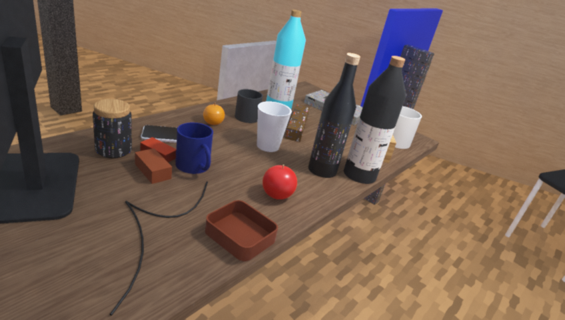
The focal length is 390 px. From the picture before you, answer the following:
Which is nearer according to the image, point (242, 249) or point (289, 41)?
point (242, 249)

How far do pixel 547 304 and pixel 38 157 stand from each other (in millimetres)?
2346

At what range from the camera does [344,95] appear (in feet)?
2.91

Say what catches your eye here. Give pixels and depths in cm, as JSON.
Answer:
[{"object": "jar", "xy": [112, 128], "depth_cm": 84.8}, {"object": "bottle", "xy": [376, 124], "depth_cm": 91.3}, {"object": "cup", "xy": [271, 125], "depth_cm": 99.7}]

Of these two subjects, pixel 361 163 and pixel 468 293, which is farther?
pixel 468 293

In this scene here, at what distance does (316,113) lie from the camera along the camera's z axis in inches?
52.70

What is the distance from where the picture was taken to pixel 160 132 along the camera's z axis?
101.6cm

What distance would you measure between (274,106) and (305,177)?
0.719 ft

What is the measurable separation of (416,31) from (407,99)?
367 millimetres

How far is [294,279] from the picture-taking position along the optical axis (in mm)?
1857

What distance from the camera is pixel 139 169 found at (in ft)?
2.86

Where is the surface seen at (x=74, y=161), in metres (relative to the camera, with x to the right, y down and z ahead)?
(-0.444, 0.002, 0.840)

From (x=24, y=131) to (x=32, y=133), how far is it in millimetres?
12

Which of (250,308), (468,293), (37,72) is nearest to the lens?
(37,72)

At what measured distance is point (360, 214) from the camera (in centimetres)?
240.4

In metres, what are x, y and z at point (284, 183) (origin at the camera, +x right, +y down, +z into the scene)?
(0.005, 0.048, 0.830)

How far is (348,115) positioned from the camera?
2.965ft

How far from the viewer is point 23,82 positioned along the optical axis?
0.64 m
